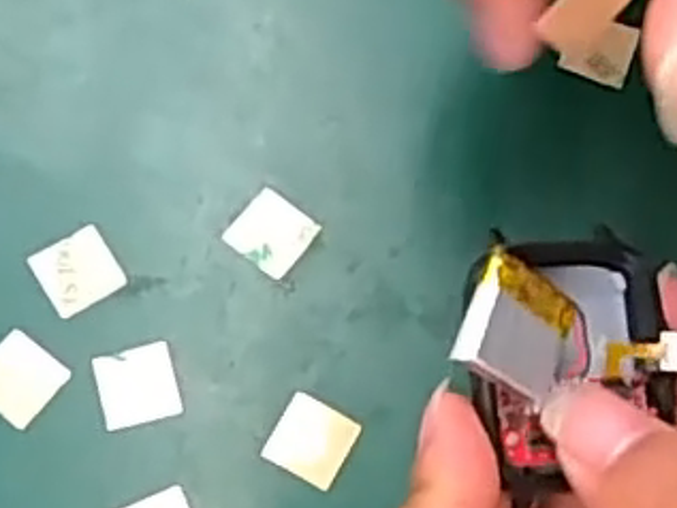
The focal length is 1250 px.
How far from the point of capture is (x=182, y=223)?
26.6cm

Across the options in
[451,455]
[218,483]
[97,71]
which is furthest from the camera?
[97,71]

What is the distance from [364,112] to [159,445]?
0.085 metres

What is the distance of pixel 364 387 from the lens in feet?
0.842

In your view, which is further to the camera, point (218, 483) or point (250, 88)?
point (250, 88)

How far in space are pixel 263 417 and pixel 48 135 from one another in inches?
3.04

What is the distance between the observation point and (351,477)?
25.0cm

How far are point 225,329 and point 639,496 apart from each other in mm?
100

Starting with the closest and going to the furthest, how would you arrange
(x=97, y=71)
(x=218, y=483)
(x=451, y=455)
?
(x=451, y=455) → (x=218, y=483) → (x=97, y=71)

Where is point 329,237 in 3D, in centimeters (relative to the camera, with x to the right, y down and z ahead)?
(-0.2, -0.3, 26.7)

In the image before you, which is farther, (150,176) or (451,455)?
(150,176)

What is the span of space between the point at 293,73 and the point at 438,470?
0.372 feet

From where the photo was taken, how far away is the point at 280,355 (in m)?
0.258

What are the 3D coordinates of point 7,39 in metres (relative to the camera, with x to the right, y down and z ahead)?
(-0.072, -0.047, 0.277)

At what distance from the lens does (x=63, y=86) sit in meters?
0.275

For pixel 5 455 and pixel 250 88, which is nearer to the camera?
pixel 5 455

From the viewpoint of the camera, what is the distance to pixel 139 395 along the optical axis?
25.4 centimetres

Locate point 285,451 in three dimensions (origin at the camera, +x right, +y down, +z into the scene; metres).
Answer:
(-0.011, 0.040, 0.251)

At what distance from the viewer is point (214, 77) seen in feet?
0.909

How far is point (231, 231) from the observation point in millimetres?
266

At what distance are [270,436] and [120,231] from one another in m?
0.054

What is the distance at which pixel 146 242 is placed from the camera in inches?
10.41
